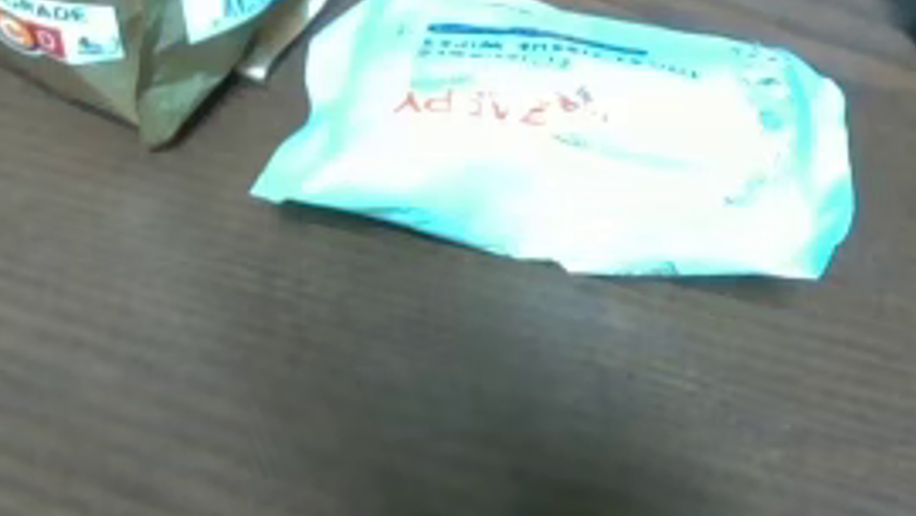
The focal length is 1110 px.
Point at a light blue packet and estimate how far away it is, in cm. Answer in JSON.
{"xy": [595, 144], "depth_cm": 23.4}
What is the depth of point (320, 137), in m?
0.24
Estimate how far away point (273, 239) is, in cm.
24.6
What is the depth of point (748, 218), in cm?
23.4
